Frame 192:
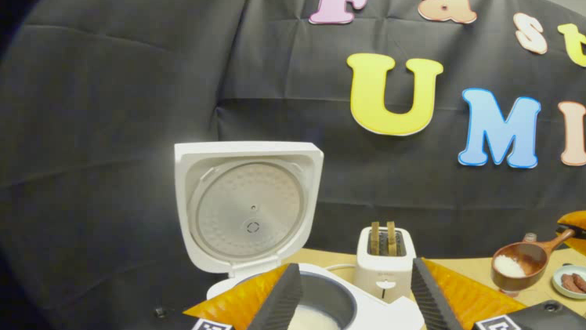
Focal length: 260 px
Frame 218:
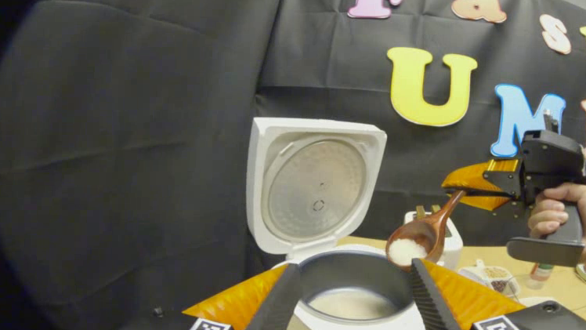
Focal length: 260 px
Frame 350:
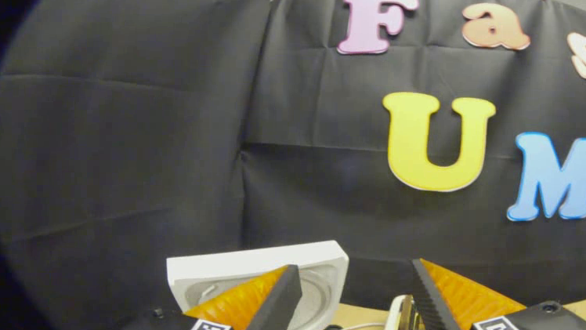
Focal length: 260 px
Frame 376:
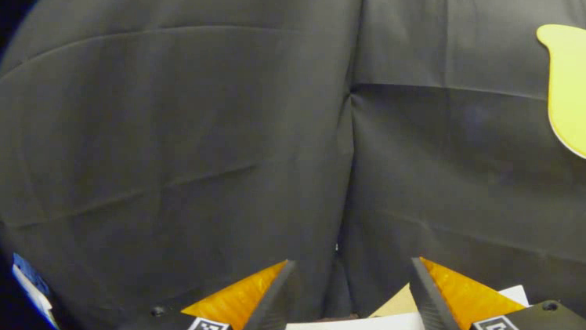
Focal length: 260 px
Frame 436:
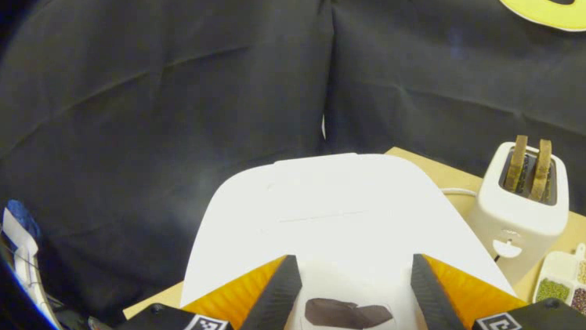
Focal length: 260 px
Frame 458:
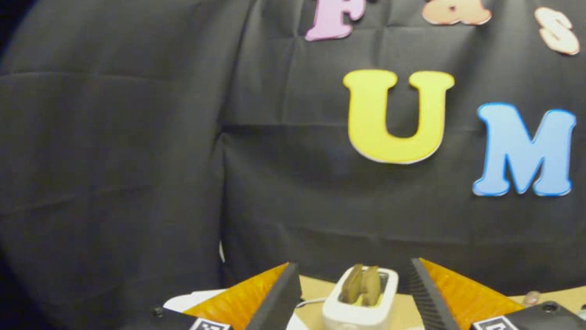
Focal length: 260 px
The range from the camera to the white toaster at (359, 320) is 38 cm.
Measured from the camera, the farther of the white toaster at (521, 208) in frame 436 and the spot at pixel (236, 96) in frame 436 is the spot at pixel (236, 96) in frame 436.
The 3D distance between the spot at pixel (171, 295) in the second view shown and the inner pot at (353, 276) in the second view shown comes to 64 cm.
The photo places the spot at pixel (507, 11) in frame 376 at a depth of 30 cm.
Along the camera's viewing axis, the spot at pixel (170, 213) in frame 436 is 74 cm out.
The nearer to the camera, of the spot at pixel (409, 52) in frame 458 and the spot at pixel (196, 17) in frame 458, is the spot at pixel (409, 52) in frame 458.
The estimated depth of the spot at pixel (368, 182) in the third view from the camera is 76 cm.
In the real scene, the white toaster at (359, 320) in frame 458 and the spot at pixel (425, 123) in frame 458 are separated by 61 cm, point to point.
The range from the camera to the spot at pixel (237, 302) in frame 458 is 10 cm.
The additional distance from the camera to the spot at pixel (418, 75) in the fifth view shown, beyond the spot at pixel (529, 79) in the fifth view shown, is 23 cm.
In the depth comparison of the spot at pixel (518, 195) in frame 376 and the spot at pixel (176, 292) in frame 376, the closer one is the spot at pixel (518, 195) in frame 376.
